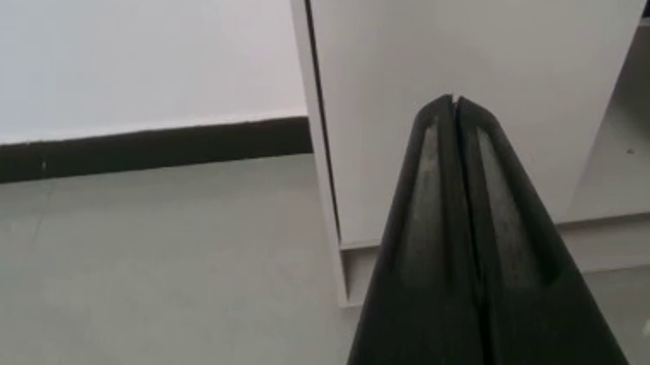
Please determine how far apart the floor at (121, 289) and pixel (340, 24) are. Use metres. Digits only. 0.429
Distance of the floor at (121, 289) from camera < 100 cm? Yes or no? yes
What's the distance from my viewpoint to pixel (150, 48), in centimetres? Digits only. 59.3
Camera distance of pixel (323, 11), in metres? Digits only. 0.307
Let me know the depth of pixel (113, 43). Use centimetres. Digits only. 58.7
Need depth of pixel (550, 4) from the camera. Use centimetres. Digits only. 31.1
